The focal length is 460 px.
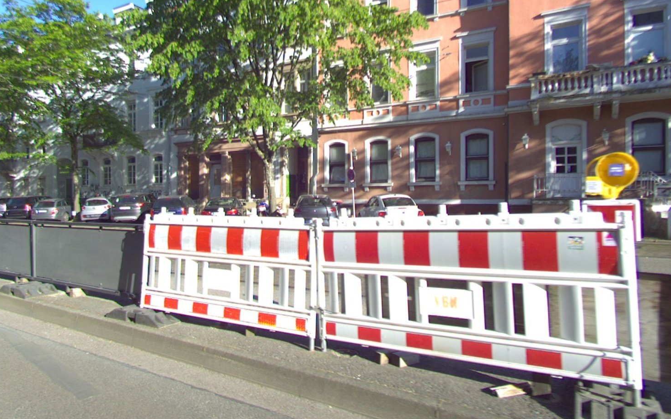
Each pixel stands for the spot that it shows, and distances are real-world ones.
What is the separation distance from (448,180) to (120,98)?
23.4m

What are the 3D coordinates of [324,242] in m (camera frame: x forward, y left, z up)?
(15.57, 0.38, -1.10)

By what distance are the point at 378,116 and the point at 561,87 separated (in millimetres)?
7859

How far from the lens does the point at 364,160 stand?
22745 mm

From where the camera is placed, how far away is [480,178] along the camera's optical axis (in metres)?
20.7

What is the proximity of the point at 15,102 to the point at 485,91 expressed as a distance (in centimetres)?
2945

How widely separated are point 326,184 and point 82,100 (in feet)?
55.3

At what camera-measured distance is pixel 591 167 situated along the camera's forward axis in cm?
1813

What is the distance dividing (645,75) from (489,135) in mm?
5590

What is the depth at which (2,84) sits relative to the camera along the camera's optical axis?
79.3 ft

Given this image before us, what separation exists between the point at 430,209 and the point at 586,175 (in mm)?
6486

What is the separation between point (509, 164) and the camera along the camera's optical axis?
20.0m

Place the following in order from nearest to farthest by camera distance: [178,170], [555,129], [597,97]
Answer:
[597,97] < [555,129] < [178,170]

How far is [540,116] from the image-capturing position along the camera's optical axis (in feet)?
61.3

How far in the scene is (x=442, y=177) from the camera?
69.8ft

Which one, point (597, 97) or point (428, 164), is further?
point (428, 164)

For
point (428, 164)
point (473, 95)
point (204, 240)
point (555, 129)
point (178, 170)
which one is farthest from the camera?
point (178, 170)

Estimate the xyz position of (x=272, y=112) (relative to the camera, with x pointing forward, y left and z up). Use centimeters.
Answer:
(1857, 261, 391)

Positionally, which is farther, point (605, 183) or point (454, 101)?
point (454, 101)

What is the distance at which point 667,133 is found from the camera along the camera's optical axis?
17.2 m

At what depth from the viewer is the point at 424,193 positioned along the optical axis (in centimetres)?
2162

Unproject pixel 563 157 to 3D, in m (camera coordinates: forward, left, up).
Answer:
(18.77, -8.84, 1.99)

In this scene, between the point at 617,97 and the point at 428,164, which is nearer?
the point at 617,97
